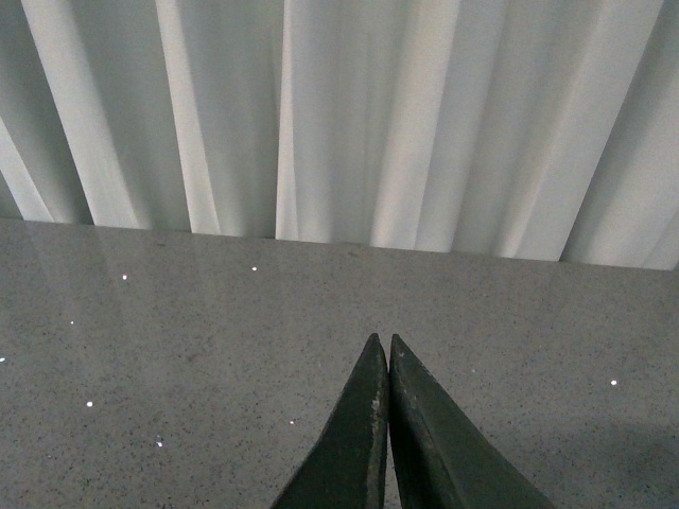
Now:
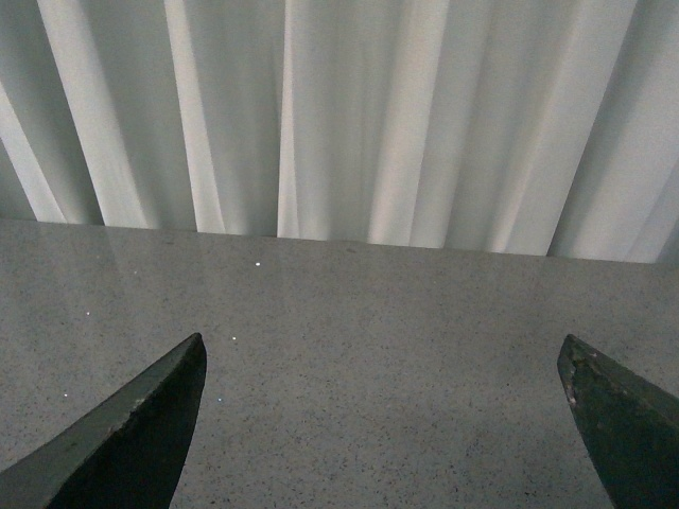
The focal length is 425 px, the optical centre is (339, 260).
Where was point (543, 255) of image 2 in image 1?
[556, 260]
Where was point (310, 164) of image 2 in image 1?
[310, 163]
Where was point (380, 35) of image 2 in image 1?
[387, 25]
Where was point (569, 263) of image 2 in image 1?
[583, 270]
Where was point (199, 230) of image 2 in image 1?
[194, 231]
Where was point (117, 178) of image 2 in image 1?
[106, 176]
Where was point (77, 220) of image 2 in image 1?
[66, 219]
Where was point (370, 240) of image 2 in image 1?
[374, 243]
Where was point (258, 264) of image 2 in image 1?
[254, 269]
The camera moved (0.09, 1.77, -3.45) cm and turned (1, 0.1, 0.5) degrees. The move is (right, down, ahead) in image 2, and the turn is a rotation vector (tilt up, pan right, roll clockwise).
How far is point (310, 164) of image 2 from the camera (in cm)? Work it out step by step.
Match in image 1: (310, 163)
Lens distortion: small
Without the rotation = (310, 163) rotated by (-1, -0.1, -0.5) degrees = (309, 171)
Parallax in y = 171 − 164 = 7 px, too small to triangulate
Depth ≈ 61.1 cm
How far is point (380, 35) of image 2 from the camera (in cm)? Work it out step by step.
Match in image 1: (387, 25)
Lens distortion: small
Without the rotation = (387, 25) rotated by (-1, -0.1, -0.5) degrees = (384, 34)
Parallax in x = 384 − 380 = 4 px, too small to triangulate
Depth ≈ 53.3 cm
